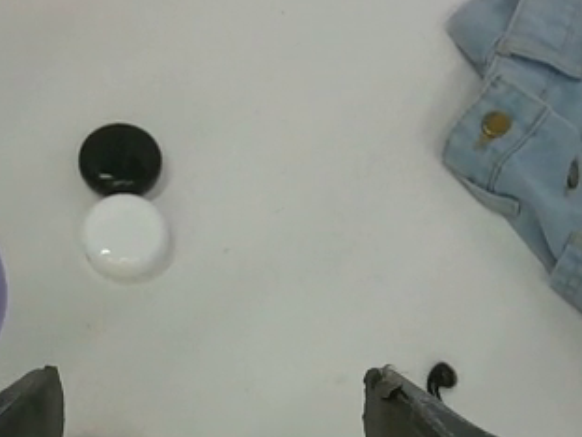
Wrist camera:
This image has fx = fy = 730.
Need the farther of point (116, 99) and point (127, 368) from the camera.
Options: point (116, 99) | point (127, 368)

point (116, 99)

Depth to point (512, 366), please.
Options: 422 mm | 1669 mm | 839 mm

422 mm

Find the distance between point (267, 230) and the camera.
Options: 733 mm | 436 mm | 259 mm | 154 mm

436 mm

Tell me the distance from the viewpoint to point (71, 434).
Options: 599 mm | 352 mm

352 mm

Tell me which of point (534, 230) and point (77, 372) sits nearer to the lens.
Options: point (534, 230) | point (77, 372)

point (77, 372)

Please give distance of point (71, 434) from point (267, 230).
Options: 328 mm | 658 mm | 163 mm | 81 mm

163 mm

